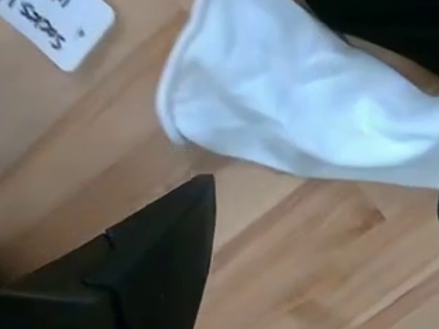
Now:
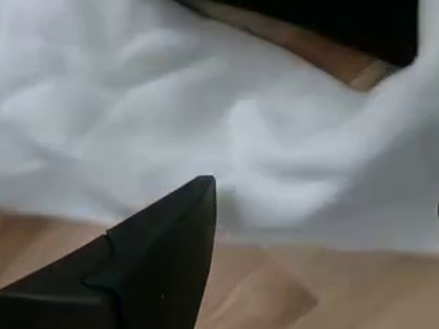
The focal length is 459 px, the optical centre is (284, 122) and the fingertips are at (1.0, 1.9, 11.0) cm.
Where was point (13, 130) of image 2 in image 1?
[232, 102]
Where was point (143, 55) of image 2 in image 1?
[317, 65]
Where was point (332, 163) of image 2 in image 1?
[417, 135]
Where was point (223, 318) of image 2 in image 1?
[327, 227]
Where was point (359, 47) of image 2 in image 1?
[438, 73]
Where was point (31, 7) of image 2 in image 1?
[259, 31]
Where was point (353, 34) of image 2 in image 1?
[434, 66]
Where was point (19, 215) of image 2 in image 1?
[218, 154]
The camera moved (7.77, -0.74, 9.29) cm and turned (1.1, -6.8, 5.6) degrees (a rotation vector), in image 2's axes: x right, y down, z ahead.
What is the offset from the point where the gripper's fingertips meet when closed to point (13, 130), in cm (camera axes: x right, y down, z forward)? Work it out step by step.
Same point in image 1: (232, 102)
Lens distortion: small
Without the rotation = (232, 102) rotated by (-1.1, 6.8, -5.6) degrees = (285, 113)
Parallax in x = 285 - 13 = 272 px
Pixels from centre = 285 - 284 = 1 px
Depth = (focal length × move right - pixels from centre × move ahead) / parallax = (459 × 7.77 - 1 × 9.29) / 272 = (3566.43 - 9.29) / 272 = 3557.14 / 272 = 13.1 cm
Right of the camera = (x - centre x) × depth / focal length = (13 - 284) × 13.1 / 459 = -7.7 cm
Down from the camera = (y - centre y) × depth / focal length = (130 - 122) × 13.1 / 459 = 0.2 cm
From the fingertips = (right, down, depth) - fingertips = (-7.7, 0.2, 13.1) - (1.0, 1.9, 11.0) = (-8.7, -1.7, 2.1) cm
Is that point where the fingertips would close? no
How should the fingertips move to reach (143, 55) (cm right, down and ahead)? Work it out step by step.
Same point in image 1: (317, 65)
Lens distortion: small
Without the rotation = (317, 65) rotated by (-1.1, 6.8, -5.6) degrees = (367, 67)
Parallax in x = 367 - 143 = 224 px
Pixels from centre = 367 - 284 = 83 px
Depth = (focal length × move right - pixels from centre × move ahead) / parallax = (459 × 7.77 - 83 × 9.29) / 224 = (3566.43 - 771.07) / 224 = 2795.36 / 224 = 12.5 cm
Right of the camera = (x - centre x) × depth / focal length = (143 - 284) × 12.5 / 459 = -3.8 cm
Down from the camera = (y - centre y) × depth / focal length = (55 - 122) × 12.5 / 459 = -1.8 cm
From the fingertips = (right, down, depth) - fingertips = (-3.8, -1.8, 12.5) - (1.0, 1.9, 11.0) = (-4.8, -3.7, 1.5) cm
Is that point where the fingertips would close? no
